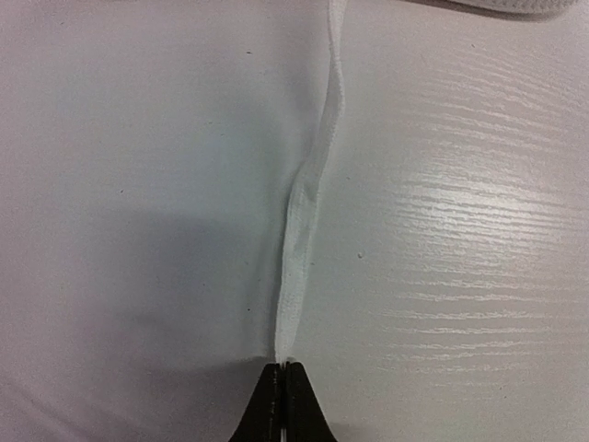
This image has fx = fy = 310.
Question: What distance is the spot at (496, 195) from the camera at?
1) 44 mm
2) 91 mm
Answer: 2) 91 mm

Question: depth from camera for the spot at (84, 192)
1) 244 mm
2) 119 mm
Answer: 2) 119 mm

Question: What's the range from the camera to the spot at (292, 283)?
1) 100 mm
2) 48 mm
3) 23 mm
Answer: 1) 100 mm

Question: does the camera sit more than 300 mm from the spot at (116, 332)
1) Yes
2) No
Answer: 2) No

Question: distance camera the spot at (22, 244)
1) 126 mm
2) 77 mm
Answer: 1) 126 mm

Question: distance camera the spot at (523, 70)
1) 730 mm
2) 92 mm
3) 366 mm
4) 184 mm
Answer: 2) 92 mm

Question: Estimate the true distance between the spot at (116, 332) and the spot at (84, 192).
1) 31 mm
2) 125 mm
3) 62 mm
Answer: 3) 62 mm

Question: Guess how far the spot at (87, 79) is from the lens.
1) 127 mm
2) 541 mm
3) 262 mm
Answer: 1) 127 mm

